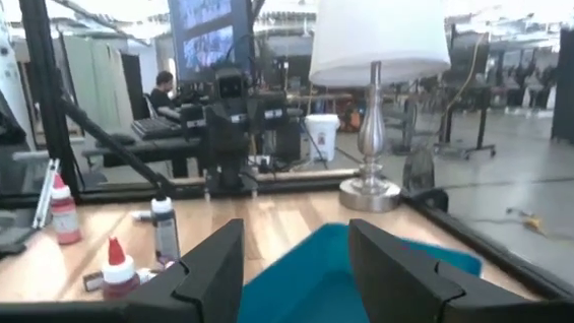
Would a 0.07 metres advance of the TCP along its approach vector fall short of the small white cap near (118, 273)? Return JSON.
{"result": true}
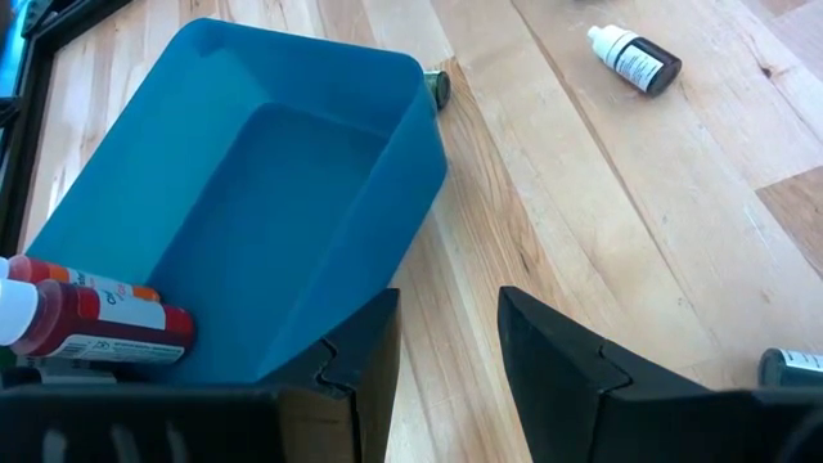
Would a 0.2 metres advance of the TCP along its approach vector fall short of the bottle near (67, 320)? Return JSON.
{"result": false}
